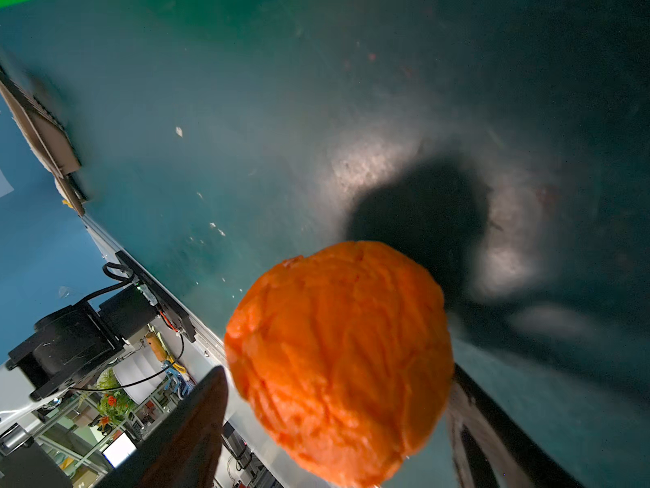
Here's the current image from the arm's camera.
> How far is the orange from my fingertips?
Approximately 3.3 cm.
